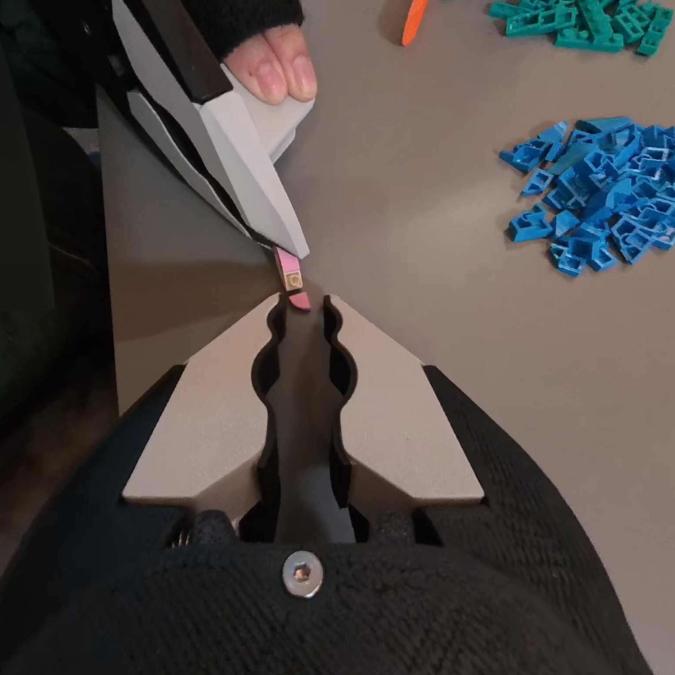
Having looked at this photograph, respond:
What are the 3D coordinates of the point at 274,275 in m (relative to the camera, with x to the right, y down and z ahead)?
(-0.030, -0.029, 0.160)

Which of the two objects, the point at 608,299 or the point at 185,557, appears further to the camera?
the point at 608,299

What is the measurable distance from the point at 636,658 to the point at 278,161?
19.6 cm

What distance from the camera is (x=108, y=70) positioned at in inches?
5.34

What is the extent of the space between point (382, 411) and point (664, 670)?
13.5 cm

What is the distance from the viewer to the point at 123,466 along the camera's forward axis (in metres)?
0.067

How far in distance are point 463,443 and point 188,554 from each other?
0.056m

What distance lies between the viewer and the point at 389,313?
6.16 inches

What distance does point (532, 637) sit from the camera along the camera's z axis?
0.048 metres

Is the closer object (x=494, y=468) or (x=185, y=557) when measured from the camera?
(x=185, y=557)

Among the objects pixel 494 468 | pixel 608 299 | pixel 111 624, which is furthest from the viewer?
pixel 608 299

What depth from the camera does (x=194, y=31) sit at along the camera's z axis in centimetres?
10.3

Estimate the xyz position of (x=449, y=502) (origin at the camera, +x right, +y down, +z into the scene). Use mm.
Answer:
(20, 29, 66)

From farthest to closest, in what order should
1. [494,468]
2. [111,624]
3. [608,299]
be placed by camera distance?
[608,299] → [494,468] → [111,624]

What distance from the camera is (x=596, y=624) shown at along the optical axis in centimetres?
5.3

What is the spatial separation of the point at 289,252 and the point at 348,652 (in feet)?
0.431

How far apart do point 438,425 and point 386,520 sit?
0.087 feet

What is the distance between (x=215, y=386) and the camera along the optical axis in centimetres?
8.7

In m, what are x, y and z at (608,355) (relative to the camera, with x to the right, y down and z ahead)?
(0.108, 0.007, 0.153)

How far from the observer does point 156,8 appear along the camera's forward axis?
0.309 ft

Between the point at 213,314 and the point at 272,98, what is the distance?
9.0cm

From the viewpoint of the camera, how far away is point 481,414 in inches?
3.33
